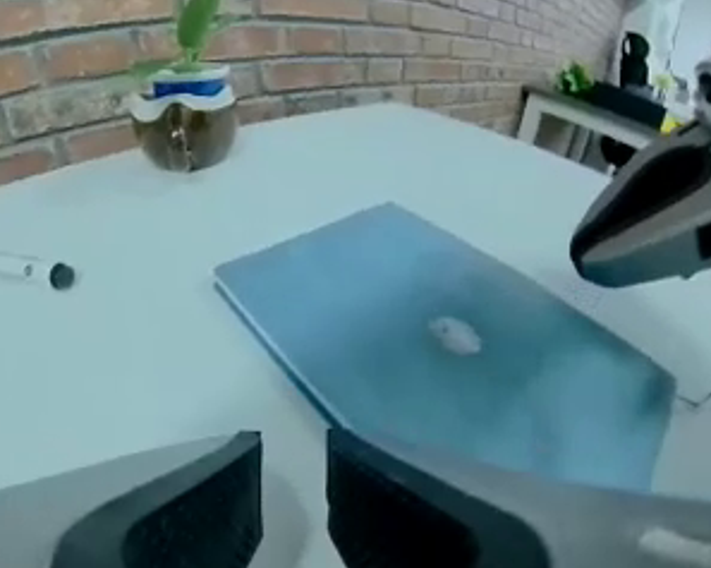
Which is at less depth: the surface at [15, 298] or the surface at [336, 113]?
The surface at [15, 298]

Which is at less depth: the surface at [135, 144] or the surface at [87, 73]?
The surface at [87, 73]

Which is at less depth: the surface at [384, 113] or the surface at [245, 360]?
The surface at [245, 360]

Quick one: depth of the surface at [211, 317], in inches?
6.7 inches

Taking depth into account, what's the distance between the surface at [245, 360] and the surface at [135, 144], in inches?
17.0 inches

